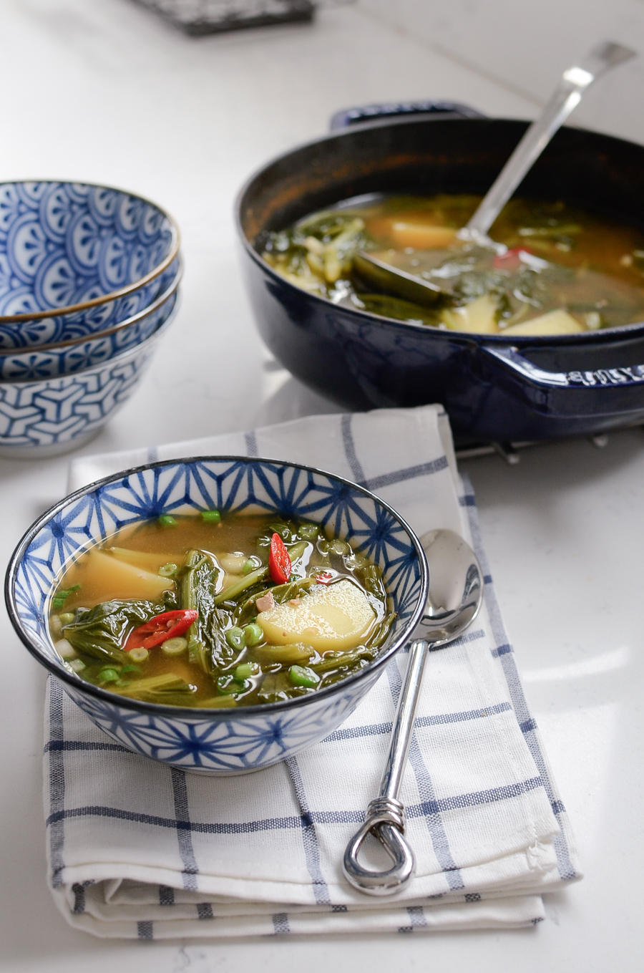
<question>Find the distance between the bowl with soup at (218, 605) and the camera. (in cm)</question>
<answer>Approximately 47.9 cm.</answer>
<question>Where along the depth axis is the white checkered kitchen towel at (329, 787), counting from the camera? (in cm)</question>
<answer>Approximately 46.9 cm.</answer>
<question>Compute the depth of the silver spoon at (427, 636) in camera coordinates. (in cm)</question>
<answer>Approximately 52.1 cm.</answer>
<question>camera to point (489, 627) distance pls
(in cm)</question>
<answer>Approximately 53.5 cm.</answer>
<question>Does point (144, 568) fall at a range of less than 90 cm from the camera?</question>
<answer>Yes.</answer>
